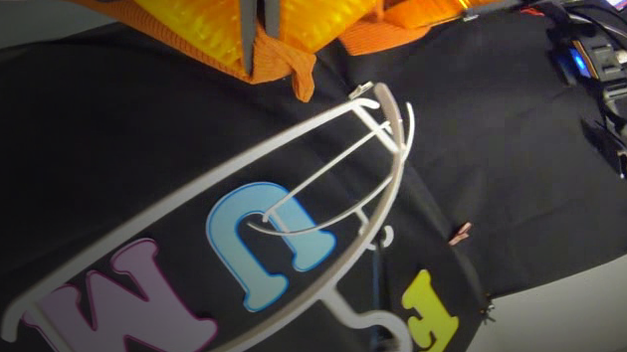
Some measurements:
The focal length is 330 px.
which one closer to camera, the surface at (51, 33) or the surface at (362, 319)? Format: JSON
{"estimate": "surface at (362, 319)"}
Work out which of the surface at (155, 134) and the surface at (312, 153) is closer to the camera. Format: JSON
{"estimate": "surface at (155, 134)"}
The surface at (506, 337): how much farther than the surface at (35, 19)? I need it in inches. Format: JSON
{"estimate_in": 20.7}
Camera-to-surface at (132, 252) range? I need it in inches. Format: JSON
{"estimate_in": 23.2}
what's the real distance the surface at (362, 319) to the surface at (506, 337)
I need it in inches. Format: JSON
{"estimate_in": 65.1}
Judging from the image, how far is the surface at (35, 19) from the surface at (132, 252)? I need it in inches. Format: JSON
{"estimate_in": 43.3}
